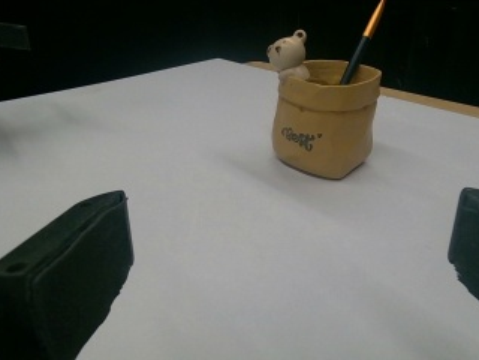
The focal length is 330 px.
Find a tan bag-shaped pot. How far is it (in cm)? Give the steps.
Position in the image: (325, 122)
Opposite edges: (276, 112), (371, 124)
Apparent span = √((371 - 276)² + (124 - 112)²) = 96 px
True span ≈ 7.5 cm
Distance from the camera = focal length · true span / apparent span = 330 · 7.5 / 96 = 25.8 cm
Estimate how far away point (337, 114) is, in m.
0.232
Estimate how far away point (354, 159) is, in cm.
25.9
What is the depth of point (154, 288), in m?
0.176
